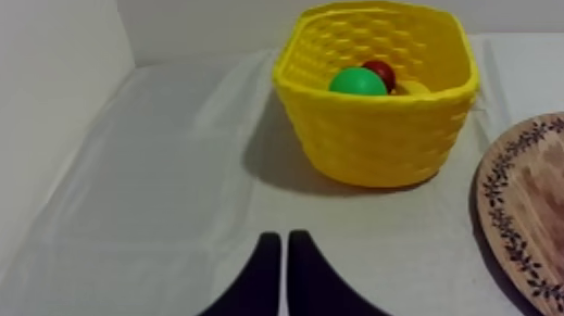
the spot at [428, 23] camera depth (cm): 46.7
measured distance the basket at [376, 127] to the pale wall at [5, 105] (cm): 40.9
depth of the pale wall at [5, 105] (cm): 41.4
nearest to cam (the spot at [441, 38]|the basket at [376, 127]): basket at [376, 127]
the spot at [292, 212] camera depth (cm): 39.1
